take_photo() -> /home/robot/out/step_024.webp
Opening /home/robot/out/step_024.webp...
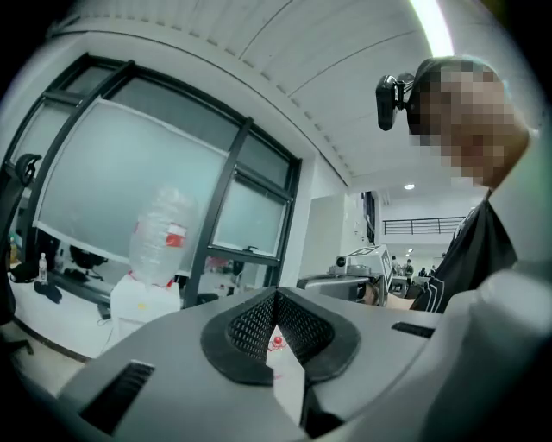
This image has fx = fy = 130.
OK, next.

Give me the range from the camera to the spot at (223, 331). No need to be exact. 2 inches
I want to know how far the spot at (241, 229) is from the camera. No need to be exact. 51 inches
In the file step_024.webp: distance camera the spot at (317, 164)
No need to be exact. 67 inches
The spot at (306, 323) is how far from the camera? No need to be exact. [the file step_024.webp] 3 inches
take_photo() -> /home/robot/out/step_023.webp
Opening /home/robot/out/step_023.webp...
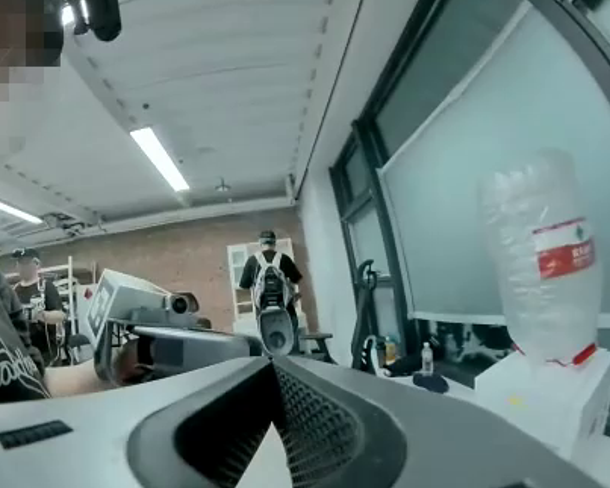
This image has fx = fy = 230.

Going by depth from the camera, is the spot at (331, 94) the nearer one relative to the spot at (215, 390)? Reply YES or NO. NO
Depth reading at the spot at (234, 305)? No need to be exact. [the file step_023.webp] 134 inches
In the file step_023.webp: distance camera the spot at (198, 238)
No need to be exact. 139 inches
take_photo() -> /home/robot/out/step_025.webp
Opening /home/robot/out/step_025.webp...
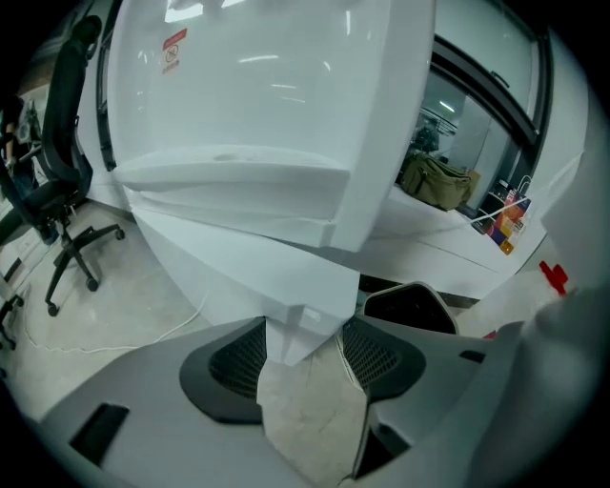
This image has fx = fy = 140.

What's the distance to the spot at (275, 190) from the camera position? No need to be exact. 3 inches
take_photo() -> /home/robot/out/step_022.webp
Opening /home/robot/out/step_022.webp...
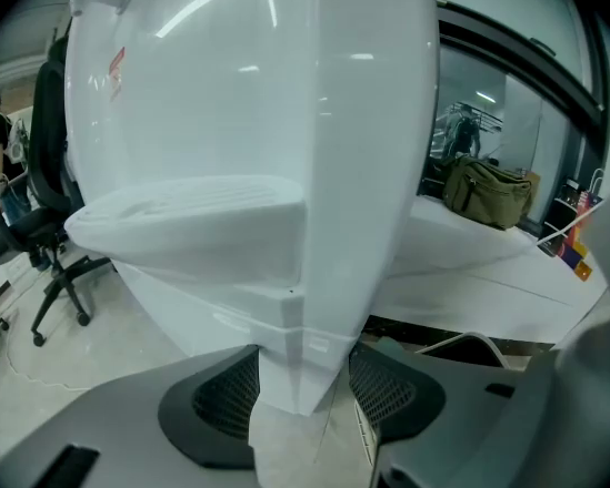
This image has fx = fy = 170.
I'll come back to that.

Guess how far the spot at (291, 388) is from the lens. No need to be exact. 4 inches
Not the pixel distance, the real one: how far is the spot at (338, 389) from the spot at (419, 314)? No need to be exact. 11 inches
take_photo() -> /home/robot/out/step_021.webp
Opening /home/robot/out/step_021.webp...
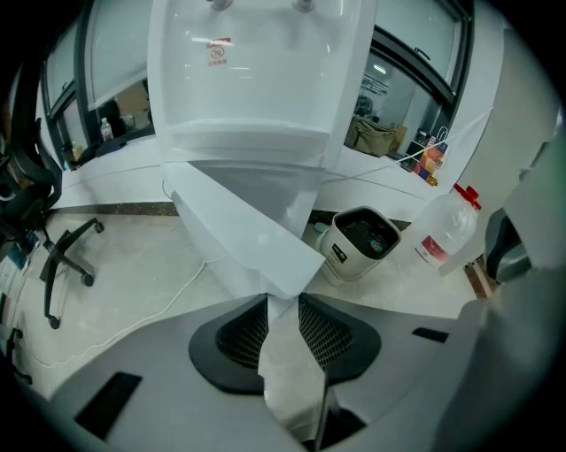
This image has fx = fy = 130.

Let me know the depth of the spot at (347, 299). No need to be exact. 17 inches
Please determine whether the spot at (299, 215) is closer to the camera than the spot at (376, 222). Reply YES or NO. YES
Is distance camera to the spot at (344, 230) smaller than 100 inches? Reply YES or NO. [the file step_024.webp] YES
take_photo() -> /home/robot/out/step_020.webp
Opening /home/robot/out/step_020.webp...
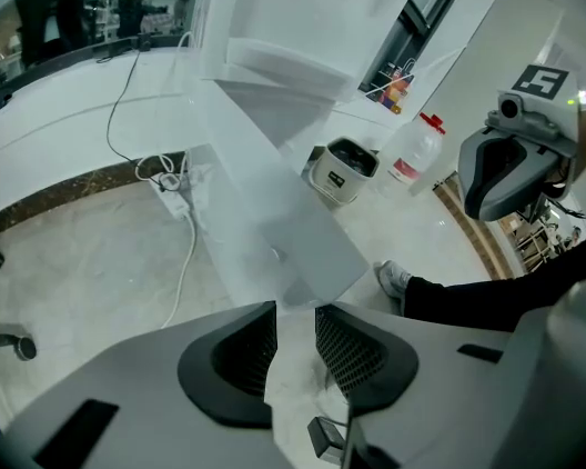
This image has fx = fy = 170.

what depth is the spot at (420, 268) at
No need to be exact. 29 inches
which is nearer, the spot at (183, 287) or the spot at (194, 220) the spot at (183, 287)
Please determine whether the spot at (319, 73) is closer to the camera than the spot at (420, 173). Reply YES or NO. YES
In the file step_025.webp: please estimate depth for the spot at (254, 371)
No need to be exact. 3 inches
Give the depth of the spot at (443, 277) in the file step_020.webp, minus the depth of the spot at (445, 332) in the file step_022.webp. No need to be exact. 16 inches
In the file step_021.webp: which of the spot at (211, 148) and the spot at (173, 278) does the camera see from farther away the spot at (173, 278)
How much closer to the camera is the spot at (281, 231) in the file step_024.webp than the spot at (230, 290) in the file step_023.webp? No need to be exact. 73 inches
